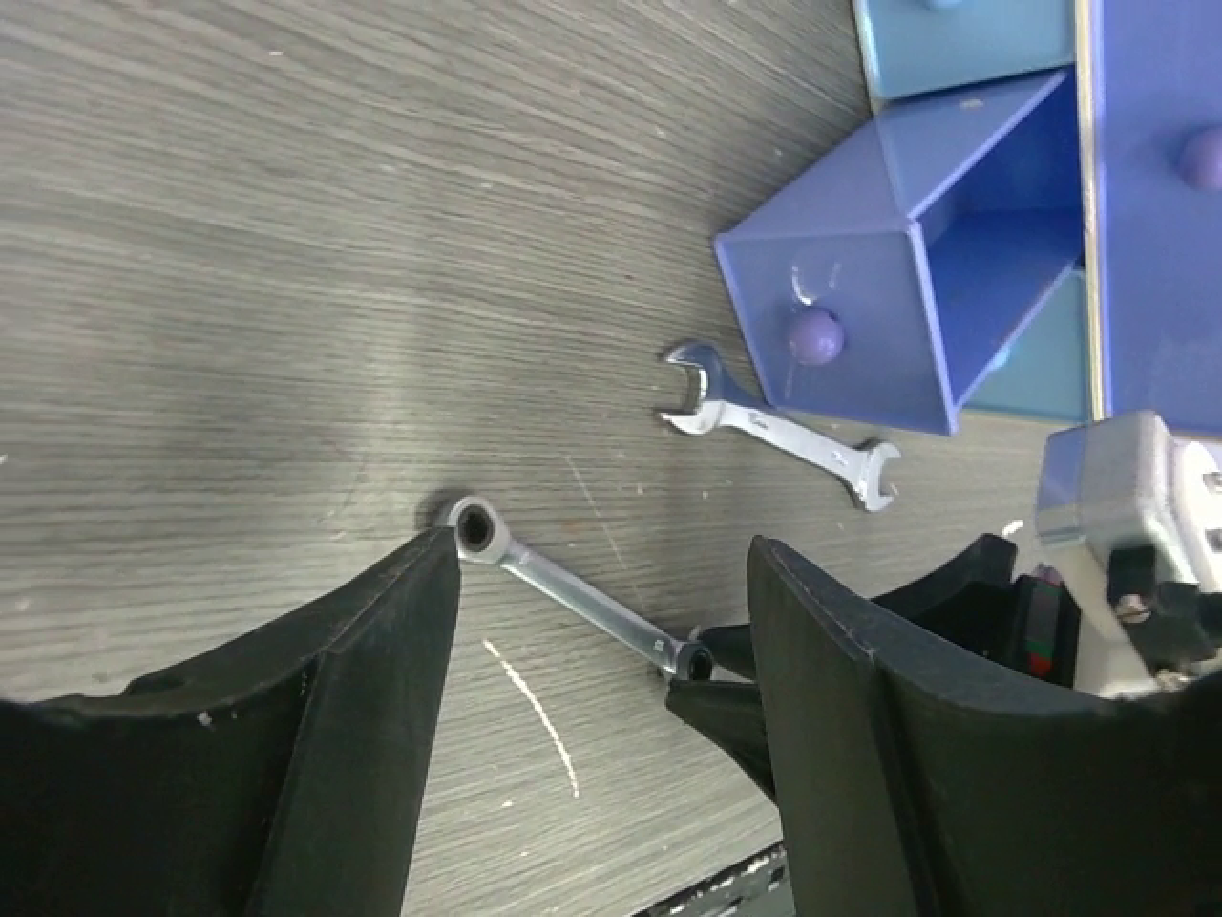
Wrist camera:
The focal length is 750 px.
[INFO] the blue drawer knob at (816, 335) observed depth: 247 millimeters
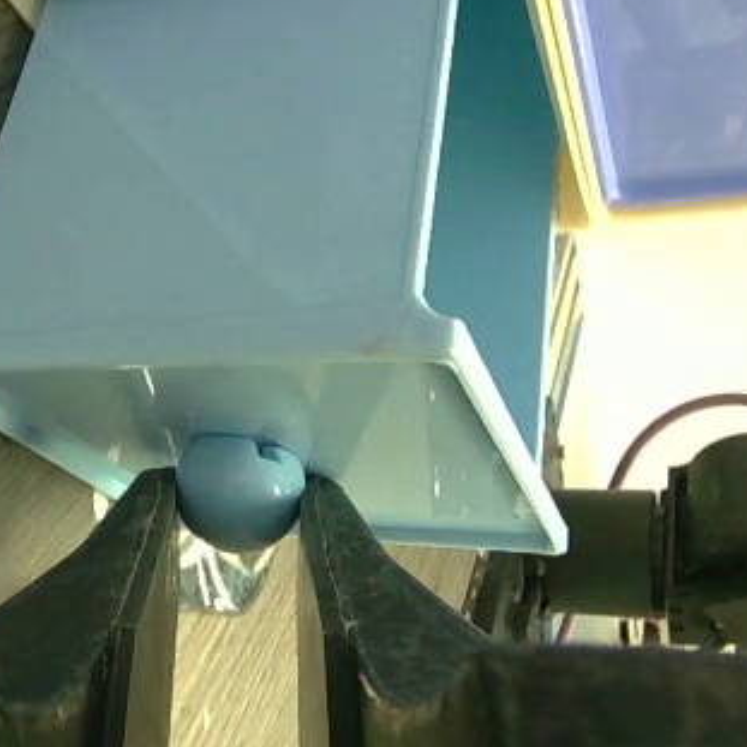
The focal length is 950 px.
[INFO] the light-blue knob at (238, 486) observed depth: 129 millimeters
